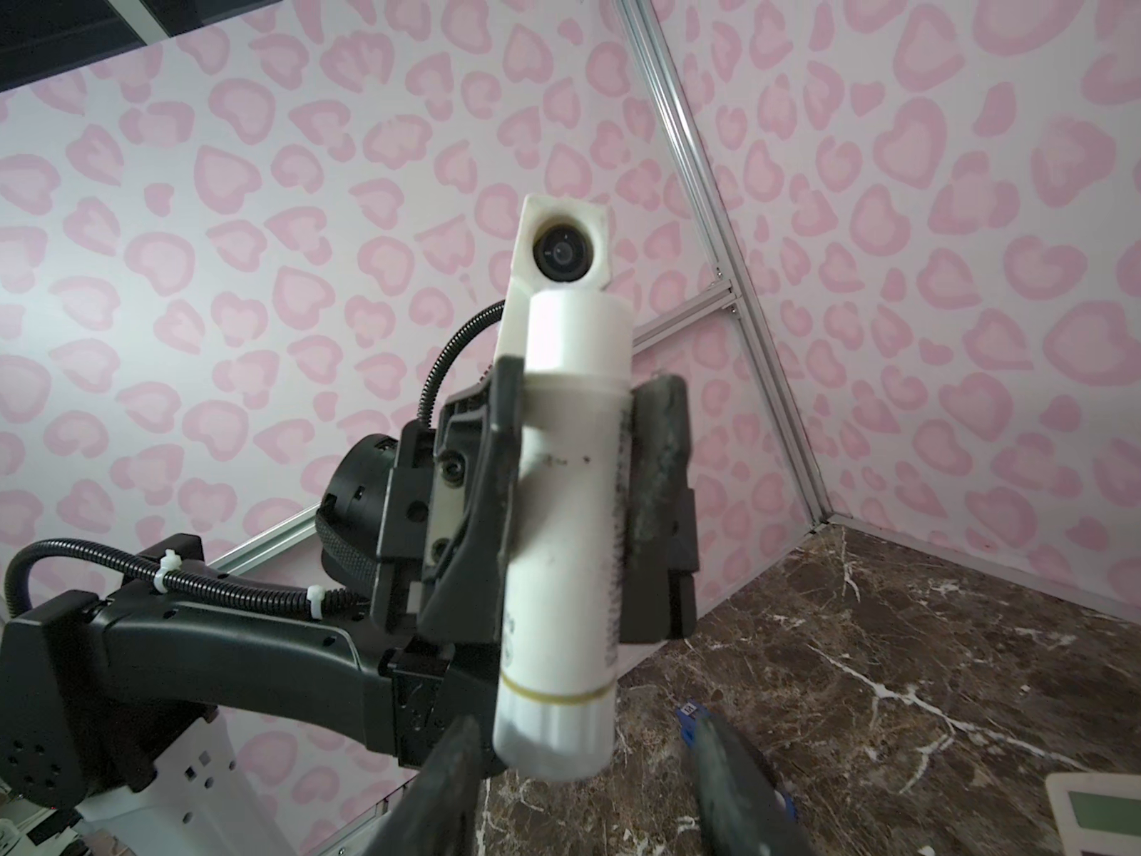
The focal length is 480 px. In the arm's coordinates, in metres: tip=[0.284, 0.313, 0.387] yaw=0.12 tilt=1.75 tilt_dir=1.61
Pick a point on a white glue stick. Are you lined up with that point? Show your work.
White glue stick: at (570, 533)
Spot straight below the gripper: (577, 703)
Offset right in the image ≈ 0.013 m
Offset up in the image ≈ 0.004 m
Image right, in the arm's axes = (cos(yaw), sin(yaw)) = (cos(0.12), sin(0.12)) = (0.993, 0.120)
Image up, in the arm's axes = (-sin(yaw), cos(yaw)) = (-0.120, 0.993)
Move = offset right × image right + offset up × image up = 0.013 × (0.993, 0.120) + 0.004 × (-0.120, 0.993) = (0.012, 0.006) m
Target = tip + move = (0.284, 0.313) + (0.012, 0.006) = (0.296, 0.319) m
Distance to move = √(0.012² + 0.006²) = 0.013 m
Lined up (within 0.02 m)? 0.013 < 0.02, so yes
